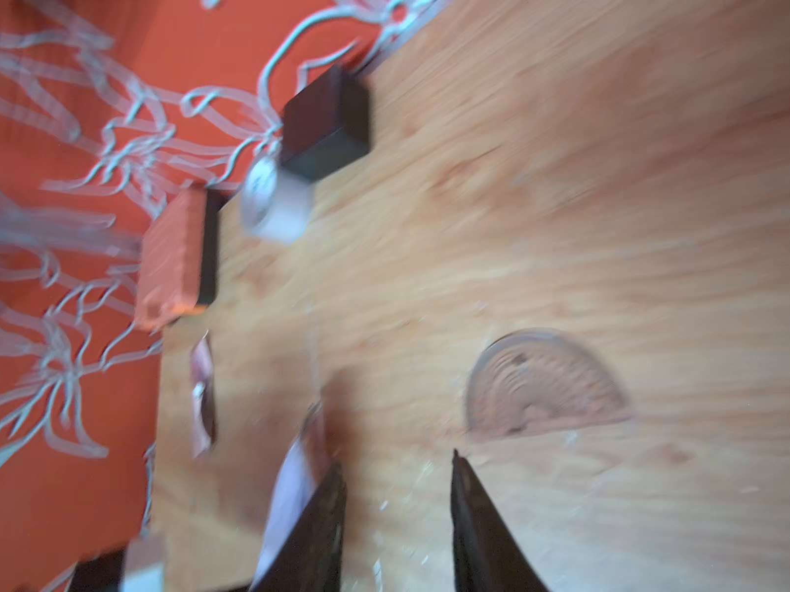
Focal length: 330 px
If we only count the gripper's forward direction, how far is the brown half-round protractor located at <546, 389> from the fingertips?
[A] 8.1 inches
[B] 0.8 inches
[C] 3.7 inches
[D] 1.7 inches
C

teleop check: sideways distance from claw to the brown half-round protractor located at <546, 389>?
[A] 3.5 inches to the left
[B] 3.5 inches to the right
B

